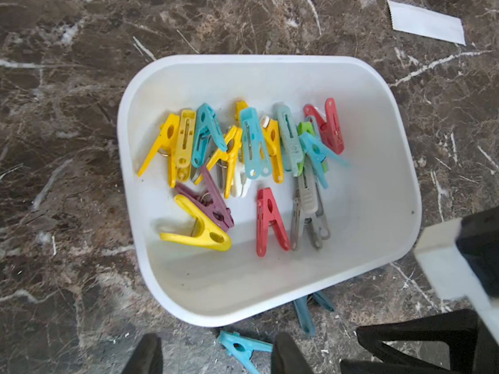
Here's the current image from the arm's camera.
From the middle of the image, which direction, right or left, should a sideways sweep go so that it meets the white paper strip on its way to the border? right
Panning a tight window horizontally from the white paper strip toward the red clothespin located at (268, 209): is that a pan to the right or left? left
